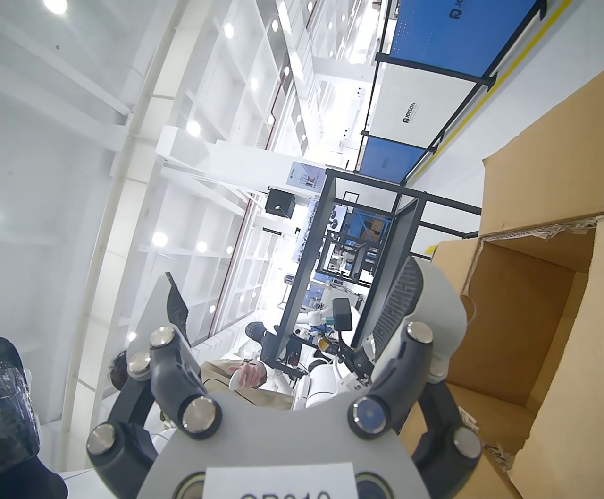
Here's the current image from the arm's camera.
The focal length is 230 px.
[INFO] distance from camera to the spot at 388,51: 201.6 cm
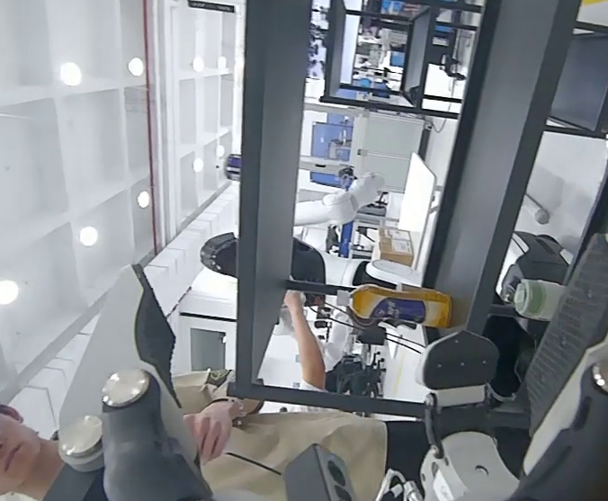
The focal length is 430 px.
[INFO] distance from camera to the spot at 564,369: 8.1 cm
